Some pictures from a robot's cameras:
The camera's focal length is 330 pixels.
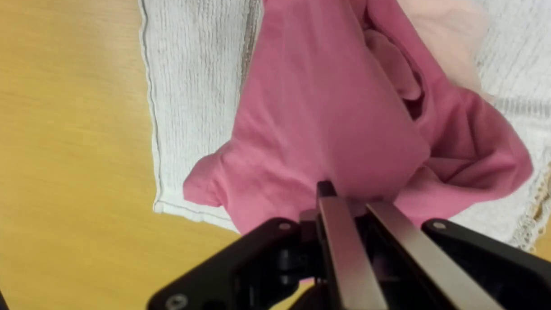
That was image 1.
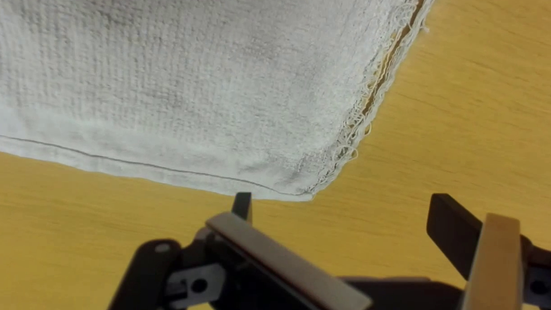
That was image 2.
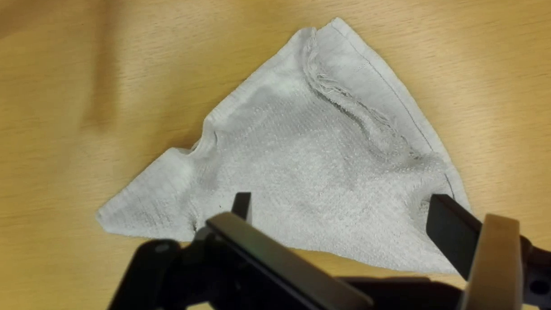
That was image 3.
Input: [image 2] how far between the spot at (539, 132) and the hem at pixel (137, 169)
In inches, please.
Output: 13.1
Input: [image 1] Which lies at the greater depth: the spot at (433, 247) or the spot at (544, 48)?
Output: spot at (544, 48)
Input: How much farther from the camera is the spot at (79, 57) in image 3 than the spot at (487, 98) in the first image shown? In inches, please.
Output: 5.7
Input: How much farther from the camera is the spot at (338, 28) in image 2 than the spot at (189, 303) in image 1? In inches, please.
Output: 5.4
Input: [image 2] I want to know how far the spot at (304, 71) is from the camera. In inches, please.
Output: 9.1
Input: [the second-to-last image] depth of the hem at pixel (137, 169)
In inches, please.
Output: 10.6
